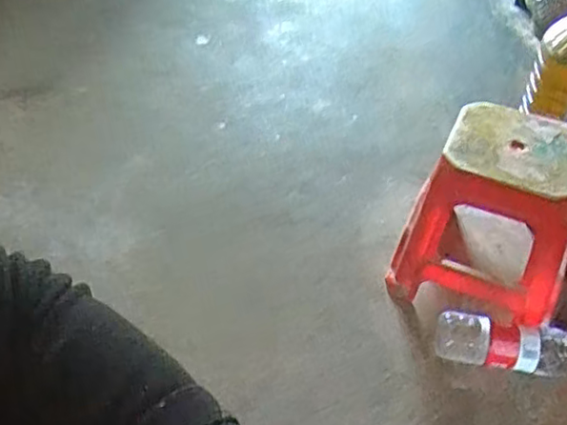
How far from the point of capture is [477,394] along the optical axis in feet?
3.928

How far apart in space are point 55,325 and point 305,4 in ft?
7.130

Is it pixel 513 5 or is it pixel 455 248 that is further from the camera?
pixel 513 5

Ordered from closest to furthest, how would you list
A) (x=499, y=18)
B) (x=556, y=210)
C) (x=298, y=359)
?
1. (x=556, y=210)
2. (x=298, y=359)
3. (x=499, y=18)

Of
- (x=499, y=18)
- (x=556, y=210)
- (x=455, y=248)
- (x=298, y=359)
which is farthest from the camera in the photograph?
(x=499, y=18)

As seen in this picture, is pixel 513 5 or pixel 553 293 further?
pixel 513 5

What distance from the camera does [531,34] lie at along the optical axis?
2.289m

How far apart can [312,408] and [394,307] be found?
293mm

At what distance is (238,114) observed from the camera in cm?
185.9

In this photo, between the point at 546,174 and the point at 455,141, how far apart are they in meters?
0.178

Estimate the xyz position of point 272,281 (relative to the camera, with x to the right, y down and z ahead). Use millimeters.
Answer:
(-24, 148, 1411)

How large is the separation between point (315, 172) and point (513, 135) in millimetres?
530

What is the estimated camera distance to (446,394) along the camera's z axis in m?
1.204

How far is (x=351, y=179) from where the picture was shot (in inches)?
64.53

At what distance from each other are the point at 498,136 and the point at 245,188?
62.1cm

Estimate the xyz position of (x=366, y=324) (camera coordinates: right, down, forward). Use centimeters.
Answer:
(16.7, 22.5, 132.3)

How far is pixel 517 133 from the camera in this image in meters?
1.274

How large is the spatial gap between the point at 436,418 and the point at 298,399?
24.9 centimetres

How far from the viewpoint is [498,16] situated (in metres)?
2.483

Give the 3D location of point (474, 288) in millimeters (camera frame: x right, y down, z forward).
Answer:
(374, 149, 1286)

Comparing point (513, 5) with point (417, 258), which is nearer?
point (417, 258)

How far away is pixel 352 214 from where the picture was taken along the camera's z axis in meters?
1.550

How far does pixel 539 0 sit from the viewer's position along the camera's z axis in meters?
2.203
